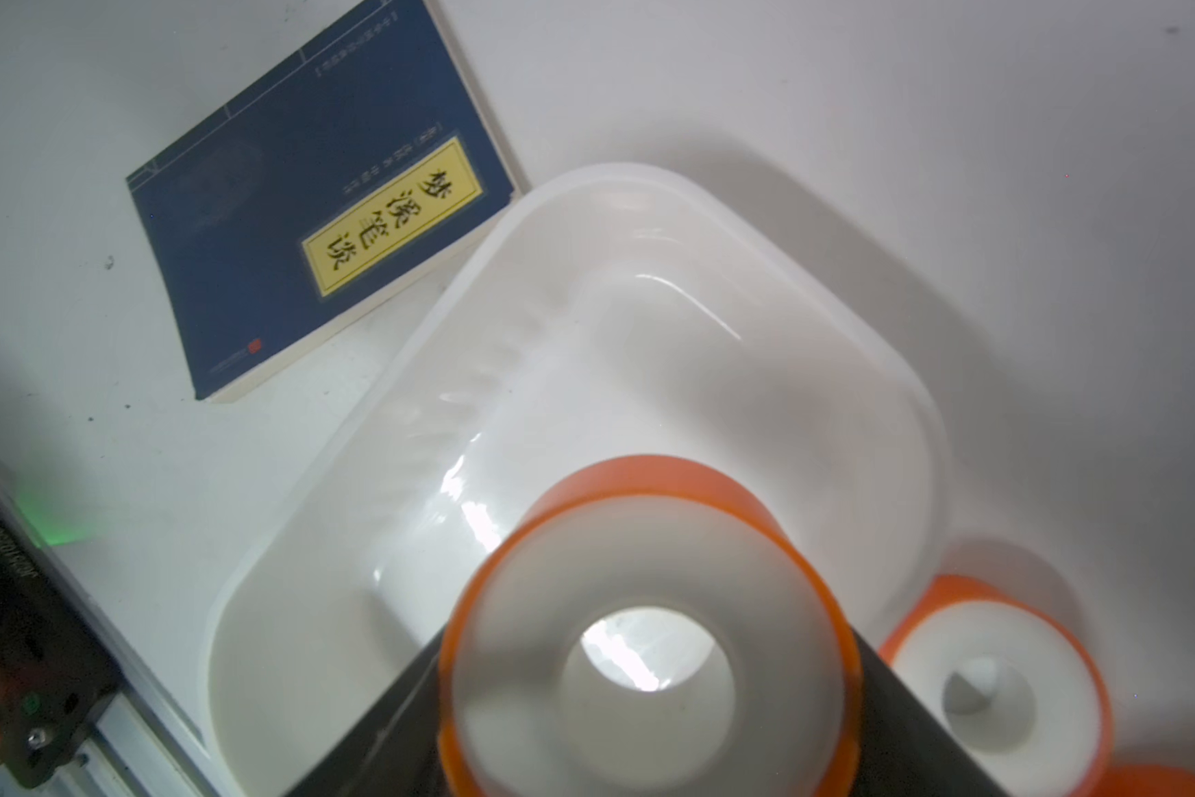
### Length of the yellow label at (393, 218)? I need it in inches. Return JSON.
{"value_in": 3.6}

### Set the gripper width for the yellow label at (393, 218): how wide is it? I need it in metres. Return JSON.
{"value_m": 0.029}

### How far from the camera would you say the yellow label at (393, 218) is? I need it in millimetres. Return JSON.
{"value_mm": 219}

